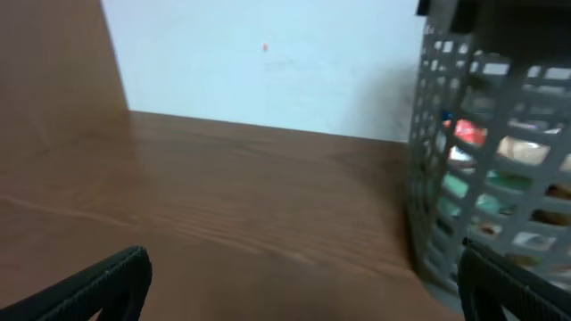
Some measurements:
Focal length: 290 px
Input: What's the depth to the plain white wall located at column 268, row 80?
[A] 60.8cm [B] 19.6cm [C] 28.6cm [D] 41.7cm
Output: A
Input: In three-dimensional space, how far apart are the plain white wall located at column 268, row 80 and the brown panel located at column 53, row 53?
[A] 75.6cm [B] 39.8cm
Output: B
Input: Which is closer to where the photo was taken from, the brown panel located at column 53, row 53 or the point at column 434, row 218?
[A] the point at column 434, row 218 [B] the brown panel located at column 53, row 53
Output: A
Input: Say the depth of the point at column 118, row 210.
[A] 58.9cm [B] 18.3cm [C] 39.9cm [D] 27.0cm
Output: C
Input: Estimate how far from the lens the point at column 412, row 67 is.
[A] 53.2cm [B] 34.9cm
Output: A
